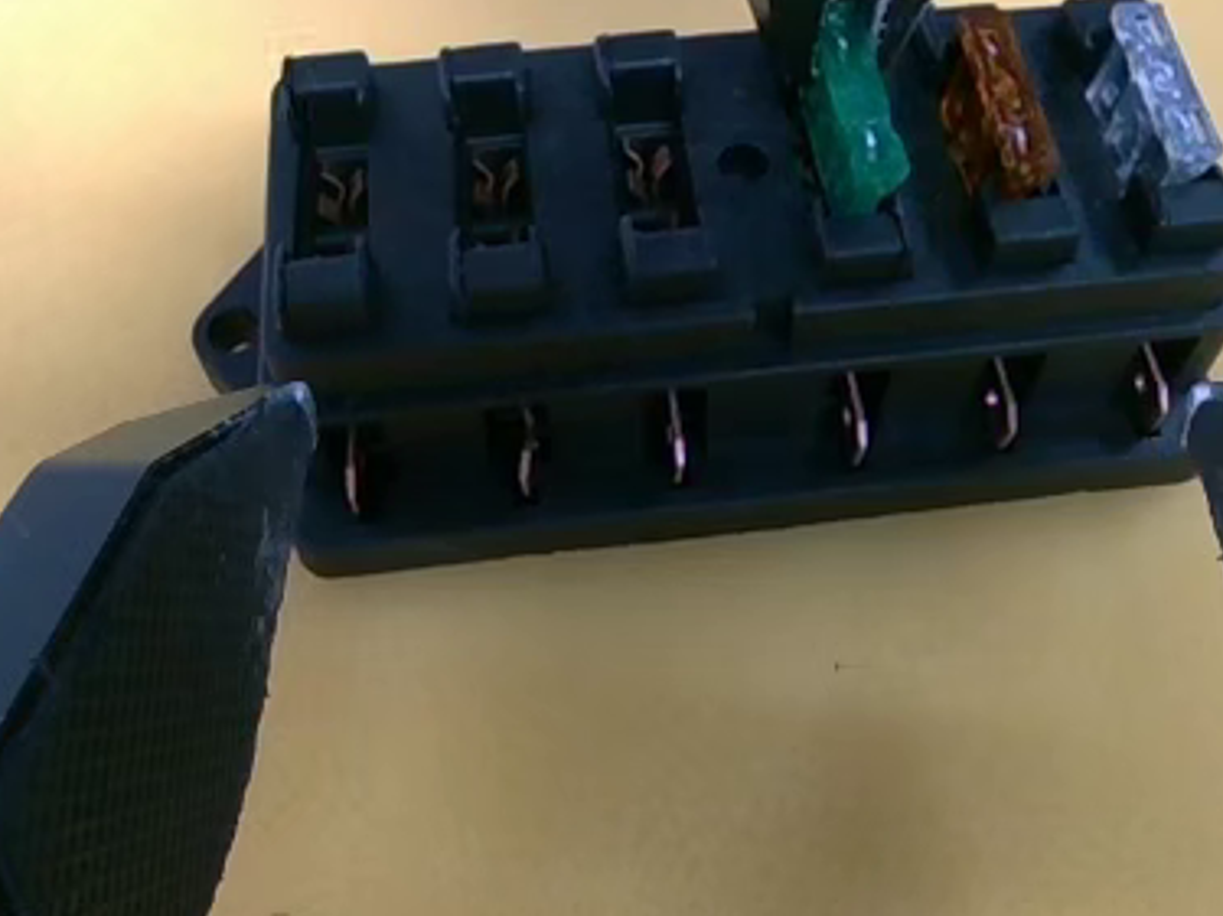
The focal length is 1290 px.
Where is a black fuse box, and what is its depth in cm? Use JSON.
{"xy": [559, 281], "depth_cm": 12.8}
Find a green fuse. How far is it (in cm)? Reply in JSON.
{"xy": [859, 151], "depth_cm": 12.4}
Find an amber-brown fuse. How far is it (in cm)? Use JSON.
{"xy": [996, 125], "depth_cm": 12.9}
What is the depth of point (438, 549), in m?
0.14
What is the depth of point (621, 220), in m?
0.13
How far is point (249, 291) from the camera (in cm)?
15.2
